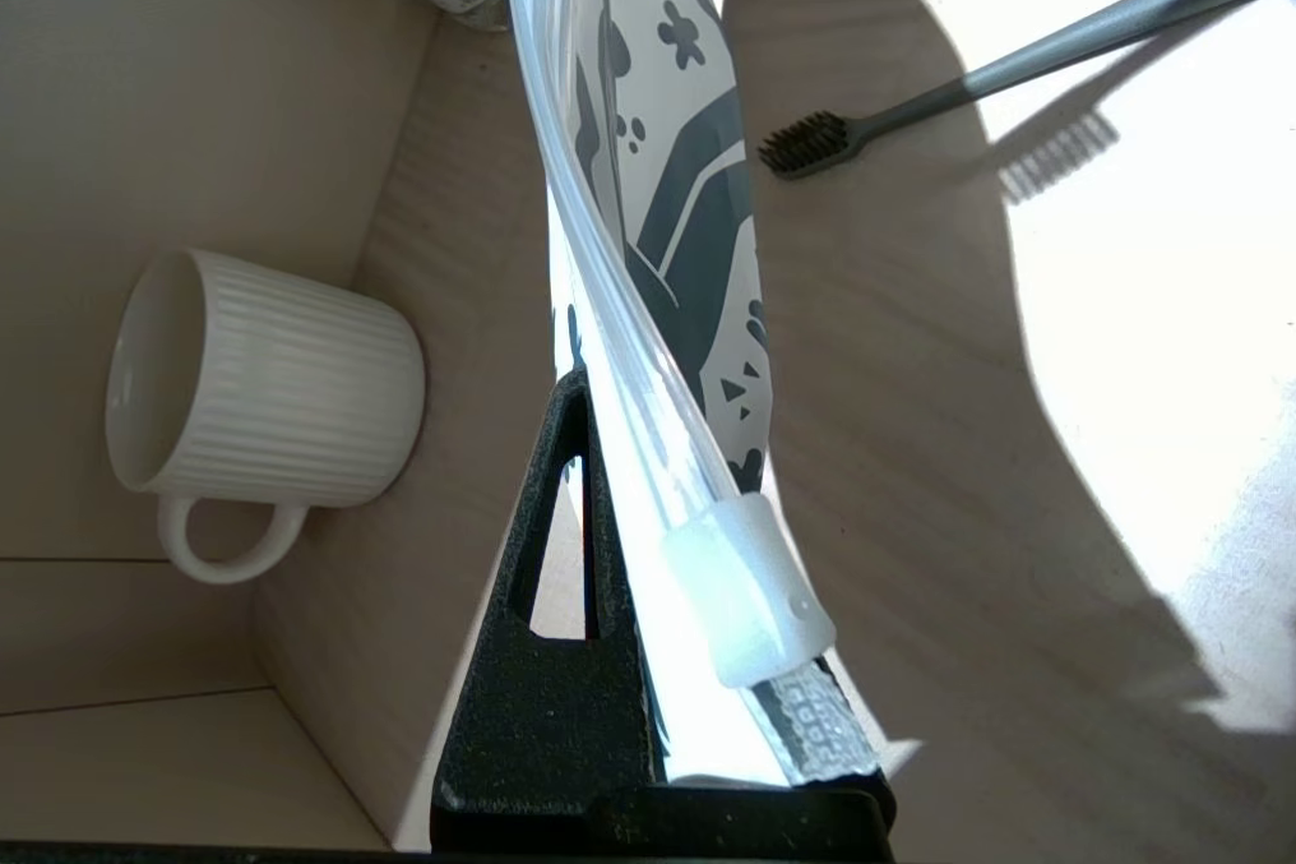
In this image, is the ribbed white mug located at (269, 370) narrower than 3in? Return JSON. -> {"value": false}
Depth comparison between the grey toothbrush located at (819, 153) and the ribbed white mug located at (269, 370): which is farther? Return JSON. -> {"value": "ribbed white mug"}
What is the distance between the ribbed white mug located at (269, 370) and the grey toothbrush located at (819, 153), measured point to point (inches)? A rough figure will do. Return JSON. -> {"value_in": 8}
